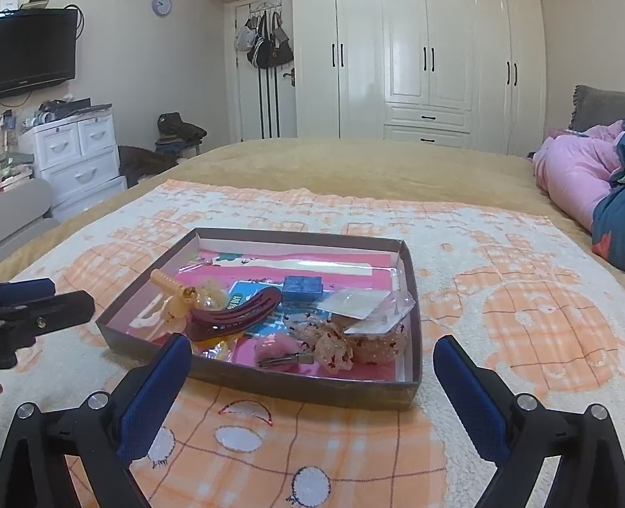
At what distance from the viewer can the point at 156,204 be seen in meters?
0.653

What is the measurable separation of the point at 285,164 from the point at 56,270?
2.558ft

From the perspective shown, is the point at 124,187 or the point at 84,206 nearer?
the point at 84,206

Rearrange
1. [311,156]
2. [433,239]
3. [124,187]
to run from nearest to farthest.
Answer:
[433,239] < [311,156] < [124,187]

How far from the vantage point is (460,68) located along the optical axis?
201.0cm

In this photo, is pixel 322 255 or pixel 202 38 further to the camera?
pixel 202 38

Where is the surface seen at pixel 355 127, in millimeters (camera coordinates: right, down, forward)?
(391, -1138, 2517)

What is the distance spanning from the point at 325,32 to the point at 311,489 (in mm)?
2913

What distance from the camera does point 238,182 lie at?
0.788m

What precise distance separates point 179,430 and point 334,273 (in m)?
0.258

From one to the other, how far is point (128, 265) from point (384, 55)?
2.625 meters

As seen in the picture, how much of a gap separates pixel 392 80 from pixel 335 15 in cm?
80.5

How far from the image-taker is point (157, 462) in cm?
15.6

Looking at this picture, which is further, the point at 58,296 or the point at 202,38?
the point at 202,38

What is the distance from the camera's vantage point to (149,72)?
1.850 meters

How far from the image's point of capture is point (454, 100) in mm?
2171

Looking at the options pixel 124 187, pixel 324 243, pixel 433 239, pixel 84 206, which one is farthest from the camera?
pixel 124 187

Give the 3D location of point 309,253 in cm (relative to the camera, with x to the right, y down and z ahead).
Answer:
(-0.4, -0.1, 41.0)

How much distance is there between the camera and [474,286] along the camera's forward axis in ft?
1.107

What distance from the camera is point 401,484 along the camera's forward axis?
147 mm

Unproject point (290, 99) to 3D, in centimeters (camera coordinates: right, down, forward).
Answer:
(-23.3, -167.8, 294.6)

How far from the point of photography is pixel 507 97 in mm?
1993

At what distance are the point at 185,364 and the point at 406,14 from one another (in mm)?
2906
